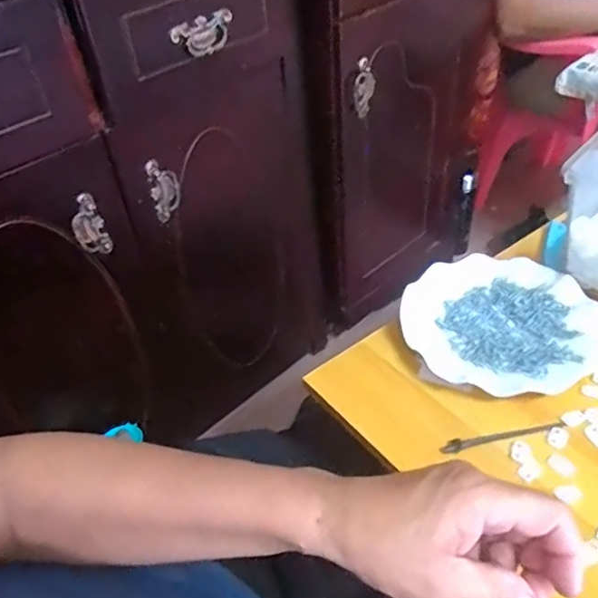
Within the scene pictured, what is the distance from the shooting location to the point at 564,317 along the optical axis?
565 mm

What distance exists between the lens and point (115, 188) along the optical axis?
0.727m

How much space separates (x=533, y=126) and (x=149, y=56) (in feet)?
3.449

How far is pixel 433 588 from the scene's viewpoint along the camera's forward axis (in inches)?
11.51

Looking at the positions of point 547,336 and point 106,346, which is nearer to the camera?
point 547,336

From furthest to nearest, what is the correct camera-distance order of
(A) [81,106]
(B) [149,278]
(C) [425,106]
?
(C) [425,106], (B) [149,278], (A) [81,106]

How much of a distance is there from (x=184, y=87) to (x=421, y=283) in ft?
1.263

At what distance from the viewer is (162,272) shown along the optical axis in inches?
33.98

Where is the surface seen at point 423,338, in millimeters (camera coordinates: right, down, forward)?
(119, 38, 557)

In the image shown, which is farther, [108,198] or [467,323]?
[108,198]

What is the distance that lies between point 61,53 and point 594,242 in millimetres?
573

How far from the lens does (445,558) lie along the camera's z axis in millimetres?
299

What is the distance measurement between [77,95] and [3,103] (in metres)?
0.085

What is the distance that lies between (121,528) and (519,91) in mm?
1314

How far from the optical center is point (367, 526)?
0.308m

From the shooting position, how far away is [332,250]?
3.551ft

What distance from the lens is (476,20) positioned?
3.395 feet

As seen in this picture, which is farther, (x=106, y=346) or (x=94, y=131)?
(x=106, y=346)

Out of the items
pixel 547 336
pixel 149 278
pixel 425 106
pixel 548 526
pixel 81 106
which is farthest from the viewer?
pixel 425 106

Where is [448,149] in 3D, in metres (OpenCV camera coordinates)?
(0.300, -0.303, 1.164)

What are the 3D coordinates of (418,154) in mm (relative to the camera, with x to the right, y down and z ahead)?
(228, -277, 1105)

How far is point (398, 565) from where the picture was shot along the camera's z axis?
29.5 centimetres

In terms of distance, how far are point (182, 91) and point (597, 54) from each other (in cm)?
78.9
